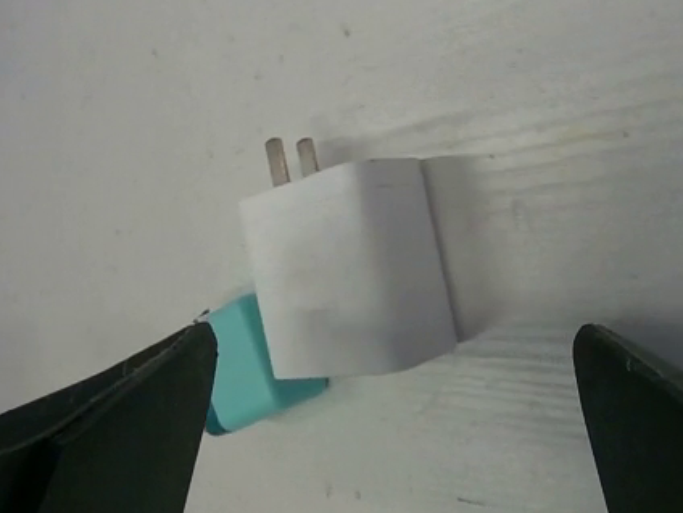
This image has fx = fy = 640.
<question>how far away is the white adapter located at 342,239 from the camera in this shot
(in meters) Round it. Just the number.</question>
<answer>0.17</answer>
<question>Left or right of the claw is the white adapter located at 342,239?</question>
<answer>left</answer>
